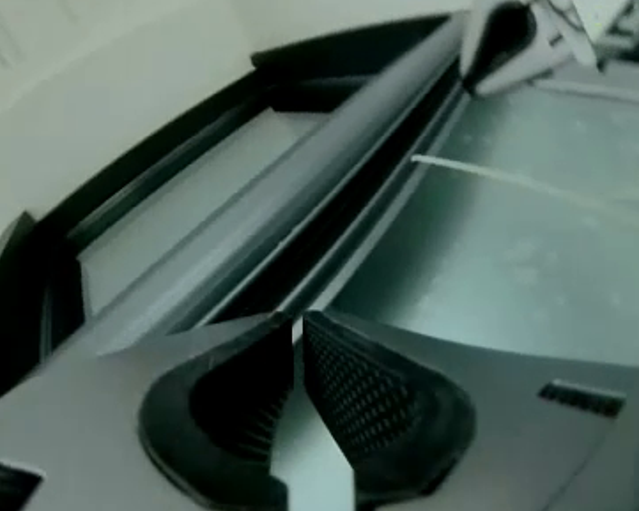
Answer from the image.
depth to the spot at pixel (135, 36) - 46.3cm
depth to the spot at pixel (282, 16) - 56.5cm
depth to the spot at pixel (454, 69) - 24.9cm
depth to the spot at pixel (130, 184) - 60.2cm
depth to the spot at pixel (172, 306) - 13.7cm
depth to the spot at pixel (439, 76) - 23.6cm
